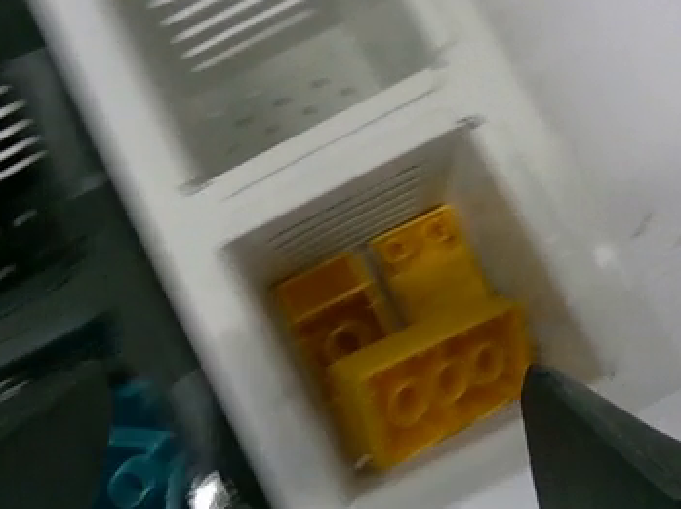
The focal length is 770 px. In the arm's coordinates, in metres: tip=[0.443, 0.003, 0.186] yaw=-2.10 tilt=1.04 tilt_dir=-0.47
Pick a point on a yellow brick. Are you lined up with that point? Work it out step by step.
Yellow brick: pixel (449, 369)
Going straight down, the gripper lands at: (350, 393)
Gap right in the picture ≈ 0.029 m
Gap up in the picture ≈ 0.009 m
Picture right, in the arm's axes = (cos(yaw), sin(yaw)) = (cos(-2.10), sin(-2.10)) = (-0.505, -0.863)
Picture up, in the arm's axes = (-sin(yaw), cos(yaw)) = (0.863, -0.505)
Move = gap right × picture right + gap up × picture up = 0.029 × (-0.505, -0.863) + 0.009 × (0.863, -0.505) = (-0.007, -0.030) m
Target = tip + move = (0.443, 0.003) + (-0.007, -0.030) = (0.436, -0.027) m
Length of the move = √((-0.007)² + (-0.030)²) = 0.031 m
Lined up (within 0.02 m)? 0.031 ≥ 0.02, so no
